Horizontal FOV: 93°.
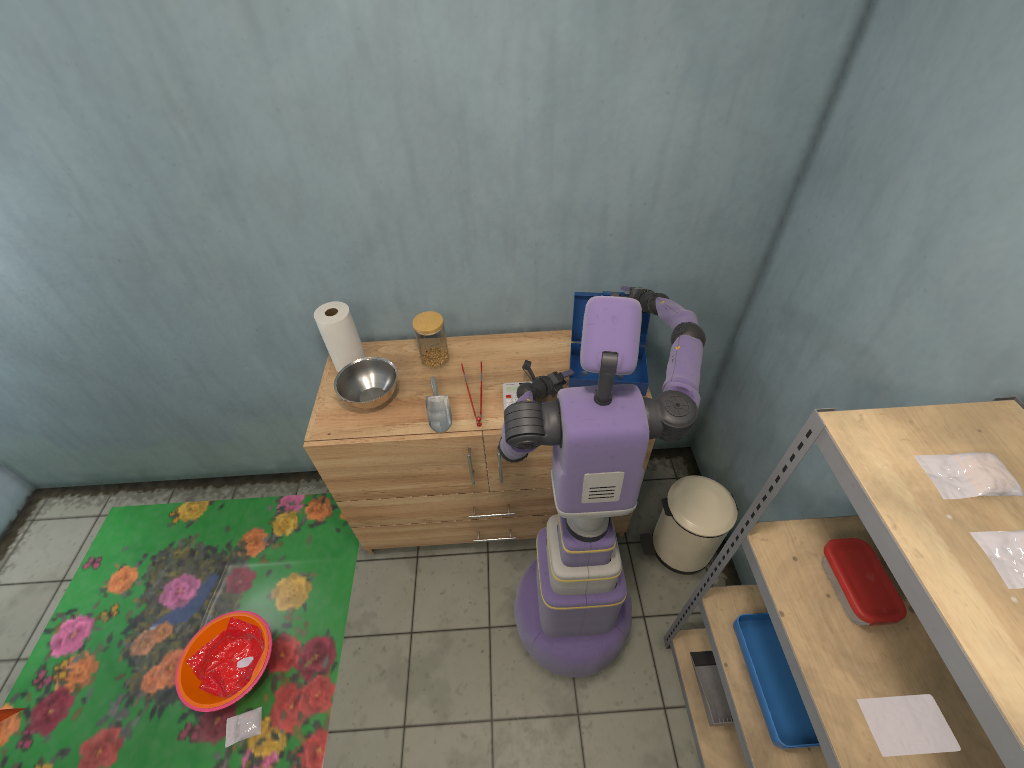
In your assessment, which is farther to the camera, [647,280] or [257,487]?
[257,487]

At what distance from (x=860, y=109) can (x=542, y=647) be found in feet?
5.904

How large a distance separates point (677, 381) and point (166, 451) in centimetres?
226.7

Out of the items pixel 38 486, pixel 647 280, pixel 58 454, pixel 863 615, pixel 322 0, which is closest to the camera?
pixel 863 615

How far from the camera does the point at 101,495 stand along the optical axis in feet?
7.697

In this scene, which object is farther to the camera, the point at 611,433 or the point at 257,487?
the point at 257,487

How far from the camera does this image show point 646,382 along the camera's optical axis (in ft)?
5.174

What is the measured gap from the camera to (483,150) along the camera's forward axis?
1329 mm

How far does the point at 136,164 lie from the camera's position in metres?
1.306

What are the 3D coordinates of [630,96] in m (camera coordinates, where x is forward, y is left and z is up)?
(1.251, -0.303, 0.734)

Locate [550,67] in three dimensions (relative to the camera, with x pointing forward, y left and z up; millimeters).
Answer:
(1194, -94, 772)

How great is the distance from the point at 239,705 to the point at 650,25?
2.438 meters

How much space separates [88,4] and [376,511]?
1.549 metres

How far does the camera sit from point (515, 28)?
113.3cm

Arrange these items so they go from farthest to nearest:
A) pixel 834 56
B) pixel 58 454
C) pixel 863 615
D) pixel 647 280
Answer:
pixel 58 454 → pixel 647 280 → pixel 834 56 → pixel 863 615

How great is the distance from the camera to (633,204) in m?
1.469

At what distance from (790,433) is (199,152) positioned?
6.233ft

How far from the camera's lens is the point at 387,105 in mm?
1236

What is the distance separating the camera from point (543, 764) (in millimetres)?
1604

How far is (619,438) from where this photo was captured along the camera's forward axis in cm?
98.8

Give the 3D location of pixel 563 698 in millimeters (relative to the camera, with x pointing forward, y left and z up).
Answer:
(1727, -182, -1109)

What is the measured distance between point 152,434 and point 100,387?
0.308 metres

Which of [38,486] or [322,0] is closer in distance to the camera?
[322,0]
